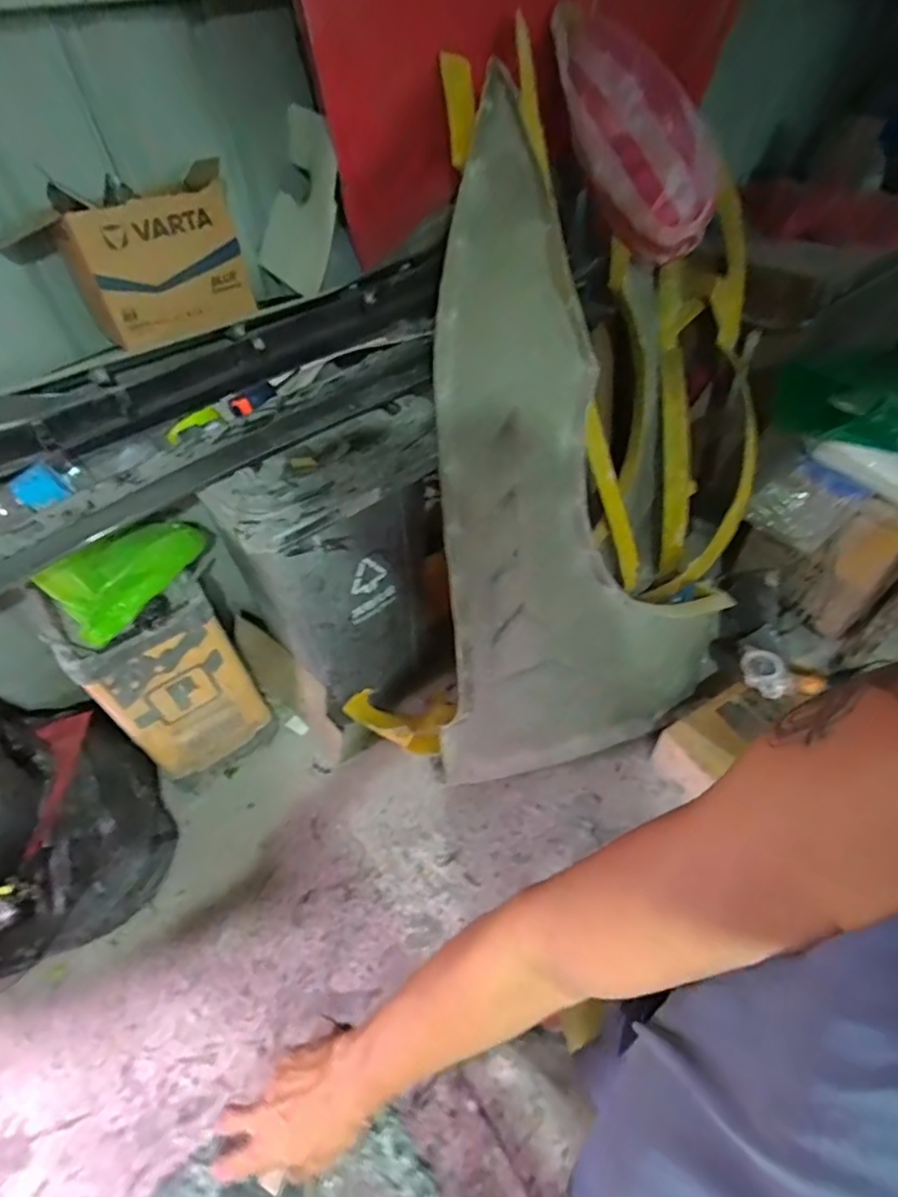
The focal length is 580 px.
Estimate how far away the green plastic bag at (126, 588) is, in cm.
114.9
